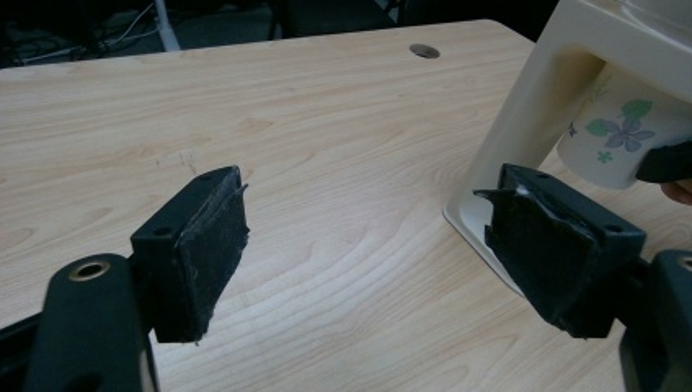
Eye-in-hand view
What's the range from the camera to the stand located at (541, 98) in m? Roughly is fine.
0.23 meters
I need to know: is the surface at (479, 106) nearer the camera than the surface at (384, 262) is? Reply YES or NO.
NO
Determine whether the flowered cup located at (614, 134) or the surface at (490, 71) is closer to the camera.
The flowered cup located at (614, 134)
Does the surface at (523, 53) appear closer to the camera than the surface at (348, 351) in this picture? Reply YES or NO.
NO
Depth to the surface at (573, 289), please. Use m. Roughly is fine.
0.07 meters
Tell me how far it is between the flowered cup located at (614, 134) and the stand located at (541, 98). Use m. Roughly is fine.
0.05 meters
